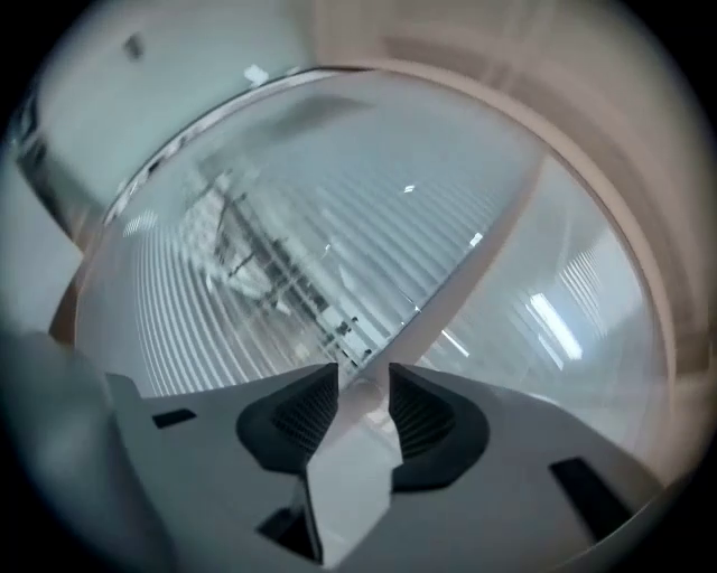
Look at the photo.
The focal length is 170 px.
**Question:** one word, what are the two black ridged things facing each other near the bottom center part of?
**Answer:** gripper

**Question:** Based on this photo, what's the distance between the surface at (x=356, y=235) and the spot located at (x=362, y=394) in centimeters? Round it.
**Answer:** 21

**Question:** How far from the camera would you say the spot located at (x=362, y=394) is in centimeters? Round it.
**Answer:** 16

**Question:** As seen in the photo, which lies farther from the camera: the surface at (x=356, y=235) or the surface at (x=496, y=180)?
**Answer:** surface at (x=496, y=180)

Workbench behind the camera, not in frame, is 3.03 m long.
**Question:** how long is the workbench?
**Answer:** 3.03 m

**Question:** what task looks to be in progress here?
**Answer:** unclear, maybe handling a large round shiny object

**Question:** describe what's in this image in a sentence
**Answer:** A blurry fisheye view of a gripper with black ridged pads in front of a big round shiny surface, with stripes, bright glare and a diagonal band across it.

